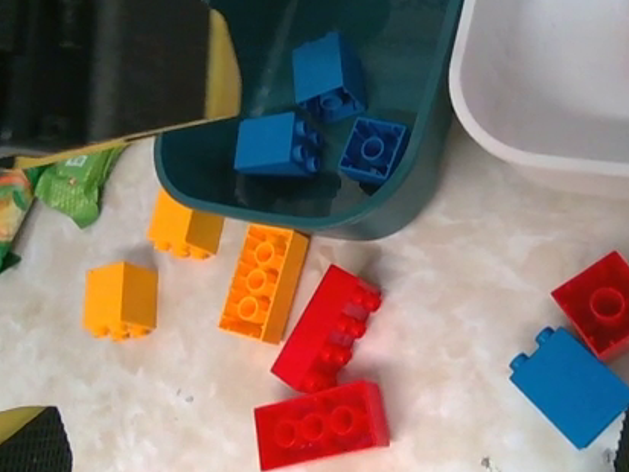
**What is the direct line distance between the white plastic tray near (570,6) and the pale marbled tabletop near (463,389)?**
8.4 inches

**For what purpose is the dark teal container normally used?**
It is normally used for holding or storing items.

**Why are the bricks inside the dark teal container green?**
They are blue, not green.

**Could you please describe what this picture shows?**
The picture shows colourful toy building bricks scattered on a pale, marbled surface beside a dark teal container holding more bricks and a white container, with parts of a gripper visible at the edges.

